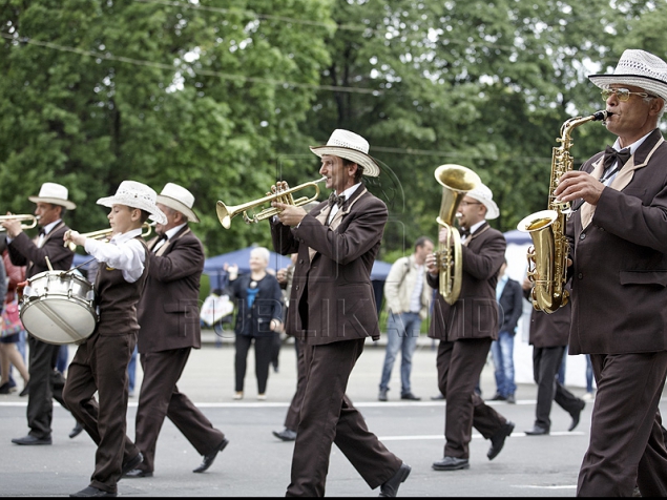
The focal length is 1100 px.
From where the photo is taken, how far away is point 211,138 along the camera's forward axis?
27.4 metres

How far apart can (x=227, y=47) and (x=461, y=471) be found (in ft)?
69.6

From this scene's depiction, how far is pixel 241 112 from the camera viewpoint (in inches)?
1137

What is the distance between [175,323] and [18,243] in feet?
5.60

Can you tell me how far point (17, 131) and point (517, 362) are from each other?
10.4 meters

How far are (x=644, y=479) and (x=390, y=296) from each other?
10397mm

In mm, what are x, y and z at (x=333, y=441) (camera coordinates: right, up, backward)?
(0, -1147, -6579)

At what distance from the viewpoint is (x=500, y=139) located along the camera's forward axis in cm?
3223

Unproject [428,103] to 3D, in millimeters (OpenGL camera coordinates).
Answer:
(2731, 4233, -31722)

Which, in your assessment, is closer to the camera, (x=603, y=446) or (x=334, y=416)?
(x=603, y=446)

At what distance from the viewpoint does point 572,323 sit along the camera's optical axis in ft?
18.4

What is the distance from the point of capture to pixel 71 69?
73.2ft

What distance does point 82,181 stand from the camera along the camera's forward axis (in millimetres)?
24322

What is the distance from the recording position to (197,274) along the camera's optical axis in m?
8.78

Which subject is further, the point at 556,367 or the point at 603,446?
the point at 556,367

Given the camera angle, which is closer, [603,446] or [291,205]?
[603,446]

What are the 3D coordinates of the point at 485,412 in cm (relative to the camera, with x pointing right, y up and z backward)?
(130, -139, -937)

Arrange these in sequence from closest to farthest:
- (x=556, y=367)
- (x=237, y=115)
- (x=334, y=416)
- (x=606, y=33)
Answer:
(x=334, y=416) < (x=556, y=367) < (x=606, y=33) < (x=237, y=115)

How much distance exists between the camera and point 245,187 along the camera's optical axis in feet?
93.2

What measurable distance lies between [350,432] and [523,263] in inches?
411

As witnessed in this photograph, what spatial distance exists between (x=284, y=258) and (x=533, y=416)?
29.4 ft

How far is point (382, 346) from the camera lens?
30130mm

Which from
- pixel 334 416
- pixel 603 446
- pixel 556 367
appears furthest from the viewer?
pixel 556 367
